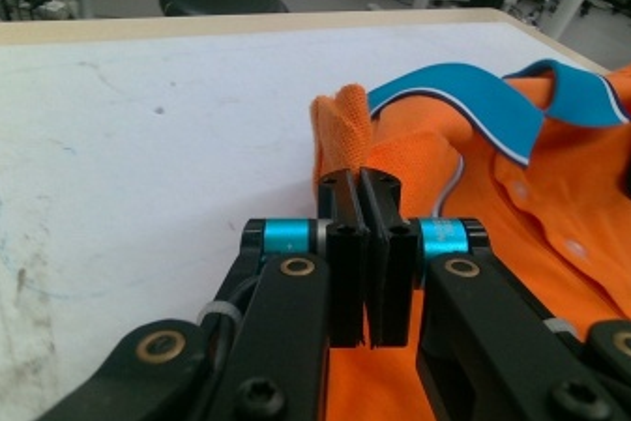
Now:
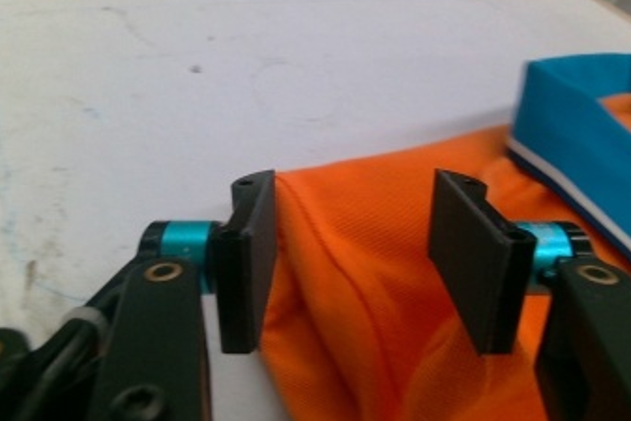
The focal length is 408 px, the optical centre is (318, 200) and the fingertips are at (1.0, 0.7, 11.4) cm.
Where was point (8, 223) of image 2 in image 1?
[1, 241]
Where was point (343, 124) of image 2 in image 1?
[286, 149]
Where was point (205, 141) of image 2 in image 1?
[167, 168]
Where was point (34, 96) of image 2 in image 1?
[21, 139]
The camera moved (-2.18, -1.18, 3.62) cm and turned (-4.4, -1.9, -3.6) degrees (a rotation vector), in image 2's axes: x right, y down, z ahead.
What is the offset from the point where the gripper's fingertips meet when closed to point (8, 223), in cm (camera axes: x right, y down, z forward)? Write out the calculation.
Match in image 1: (1, 241)
Lens distortion: small
With the camera's turn undone = (1, 241) rotated by (4.4, 1.9, 3.6) degrees = (22, 190)
Shift in y = 190 - 223 = -33 px
Pixels from centre = 190 - 200 = -10 px
Depth = (focal length × move down - pixels from centre × move ahead) / shift = (408 × (-1.18) - (-10) × 3.62) / (-33) = (-481.44 - (-36.2)) / (-33) = -445.24 / (-33) = 13.5 cm
Right of the camera = (x - centre x) × depth / focal length = (8 - 318) × 13.5 / 408 = -10.3 cm
Down from the camera = (y - centre y) × depth / focal length = (223 - 200) × 13.5 / 408 = 0.8 cm
From the fingertips = (right, down, depth) - fingertips = (-10.3, 0.8, 13.5) - (1.0, 0.7, 11.4) = (-11.3, 0.1, 2.1) cm
Between the fingers? no
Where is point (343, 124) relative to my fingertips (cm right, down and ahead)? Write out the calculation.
Match in image 1: (286, 149)
Lens distortion: small
With the camera's turn undone = (286, 149) rotated by (4.4, 1.9, 3.6) degrees = (304, 115)
Shift in x = 304 - 343 = -39 px
Pixels from centre = 304 - 318 = -14 px
Depth = (focal length × move right - pixels from centre × move ahead) / shift = (408 × (-2.18) - (-14) × 3.62) / (-39) = (-889.44 - (-50.68)) / (-39) = -838.76 / (-39) = 21.5 cm
Right of the camera = (x - centre x) × depth / focal length = (343 - 318) × 21.5 / 408 = 1.3 cm
Down from the camera = (y - centre y) × depth / focal length = (124 - 200) × 21.5 / 408 = -4.0 cm
From the fingertips = (right, down, depth) - fingertips = (1.3, -4.0, 21.5) - (1.0, 0.7, 11.4) = (0.3, -4.7, 10.1) cm
Between the fingers? no
